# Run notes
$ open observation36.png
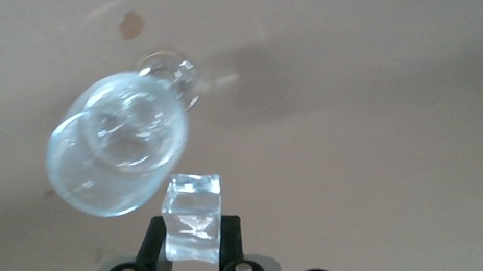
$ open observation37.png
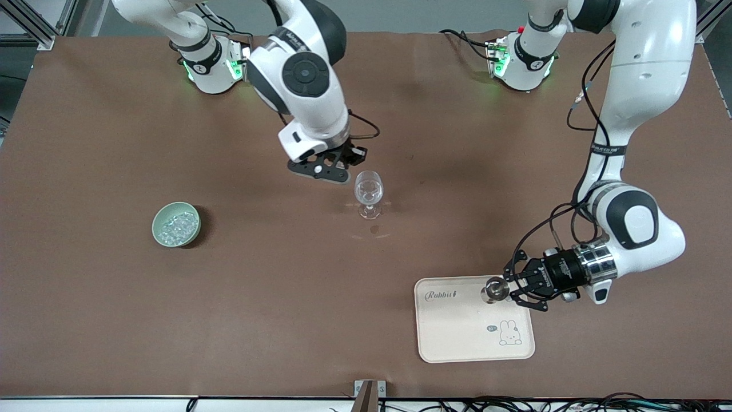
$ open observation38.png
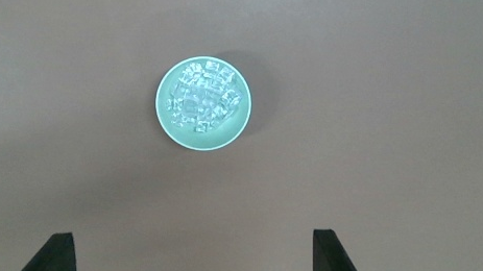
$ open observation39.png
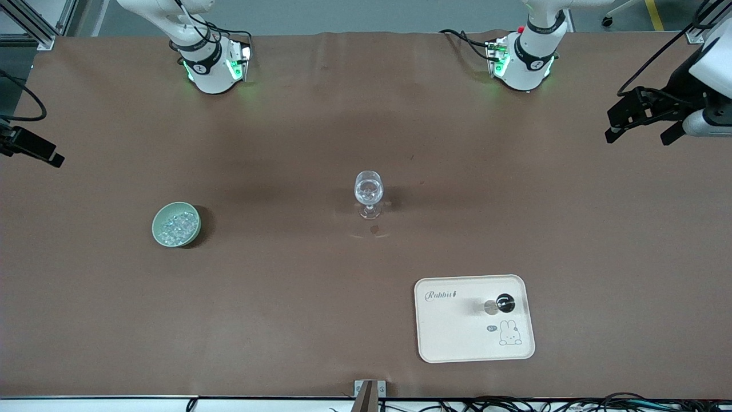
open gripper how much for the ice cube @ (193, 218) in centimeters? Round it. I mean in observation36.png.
2
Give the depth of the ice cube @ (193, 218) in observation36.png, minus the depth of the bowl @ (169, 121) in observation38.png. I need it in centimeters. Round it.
-44
